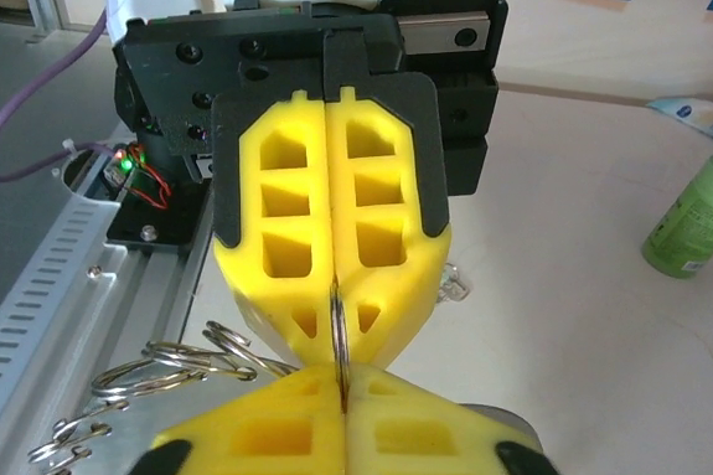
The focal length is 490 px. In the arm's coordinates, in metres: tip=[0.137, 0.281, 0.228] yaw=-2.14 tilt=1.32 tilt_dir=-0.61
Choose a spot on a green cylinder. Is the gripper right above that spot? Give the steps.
Green cylinder: pixel (699, 222)
Spot straight below the gripper: (344, 387)
Error right in the picture ≈ 0.323 m
Error up in the picture ≈ 0.253 m
Picture right, in the arm's axes = (cos(yaw), sin(yaw)) = (cos(-2.14), sin(-2.14)) = (-0.539, -0.842)
Picture up, in the arm's axes = (-sin(yaw), cos(yaw)) = (0.842, -0.539)
Move = error right · picture right + error up · picture up = 0.323 · (-0.539, -0.842) + 0.253 · (0.842, -0.539) = (0.039, -0.408) m
Goal = tip + move = (0.137, 0.281) + (0.039, -0.408) = (0.176, -0.127) m
Length of the move = √(0.039² + (-0.408)²) = 0.410 m
Lined up (within 0.02 m)? 0.410 ≥ 0.02, so no
